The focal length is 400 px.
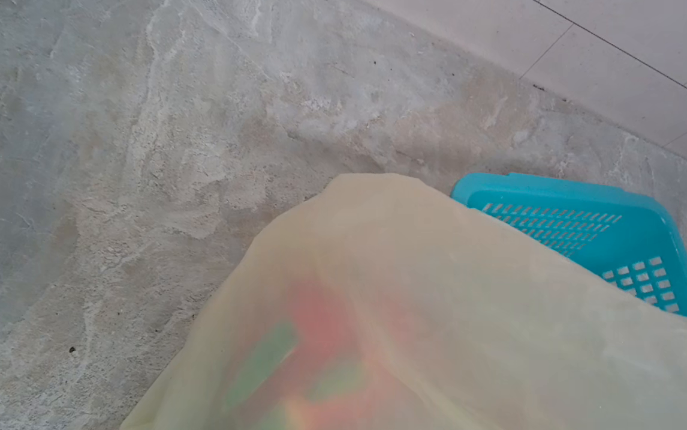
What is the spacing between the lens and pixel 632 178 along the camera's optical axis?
0.558 metres

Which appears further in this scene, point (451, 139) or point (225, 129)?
point (451, 139)

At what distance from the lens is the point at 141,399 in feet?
0.786

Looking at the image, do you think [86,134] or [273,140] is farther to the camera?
[273,140]

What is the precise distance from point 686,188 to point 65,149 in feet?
2.572

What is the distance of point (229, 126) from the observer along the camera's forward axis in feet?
1.106

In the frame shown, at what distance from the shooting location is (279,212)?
32.2cm

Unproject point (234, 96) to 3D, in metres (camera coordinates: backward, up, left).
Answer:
(-0.349, 0.091, 0.092)

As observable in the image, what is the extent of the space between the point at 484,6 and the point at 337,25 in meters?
0.185

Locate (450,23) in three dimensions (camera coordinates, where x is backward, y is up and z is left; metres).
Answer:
(-0.505, 0.213, -0.129)

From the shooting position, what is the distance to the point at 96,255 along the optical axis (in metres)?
0.262

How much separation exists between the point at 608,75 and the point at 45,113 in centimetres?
63.7

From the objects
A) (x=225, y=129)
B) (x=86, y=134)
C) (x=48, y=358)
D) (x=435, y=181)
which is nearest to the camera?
(x=48, y=358)

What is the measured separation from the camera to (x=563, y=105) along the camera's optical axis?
55.5cm

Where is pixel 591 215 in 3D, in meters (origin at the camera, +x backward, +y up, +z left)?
(-0.385, -0.002, -0.237)

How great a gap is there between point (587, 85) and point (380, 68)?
1.087 feet

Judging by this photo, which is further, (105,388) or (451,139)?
(451,139)

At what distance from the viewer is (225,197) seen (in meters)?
0.312

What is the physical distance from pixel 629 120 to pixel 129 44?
0.669 m

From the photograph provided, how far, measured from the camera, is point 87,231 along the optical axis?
0.266 meters

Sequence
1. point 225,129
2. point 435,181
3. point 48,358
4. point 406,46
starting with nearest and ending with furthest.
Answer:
1. point 48,358
2. point 225,129
3. point 435,181
4. point 406,46

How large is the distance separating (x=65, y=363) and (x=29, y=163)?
0.415ft

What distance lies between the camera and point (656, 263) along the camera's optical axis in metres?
0.403
